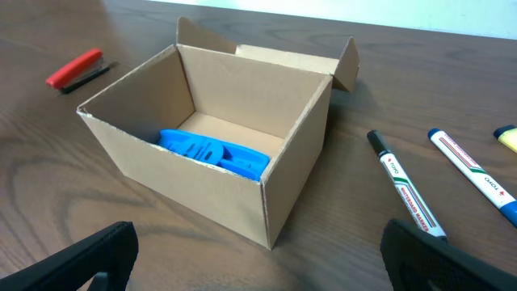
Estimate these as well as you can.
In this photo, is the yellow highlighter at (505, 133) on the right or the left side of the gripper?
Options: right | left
right
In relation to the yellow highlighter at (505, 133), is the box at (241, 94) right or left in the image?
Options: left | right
left
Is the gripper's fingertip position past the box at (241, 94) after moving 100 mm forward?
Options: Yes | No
No
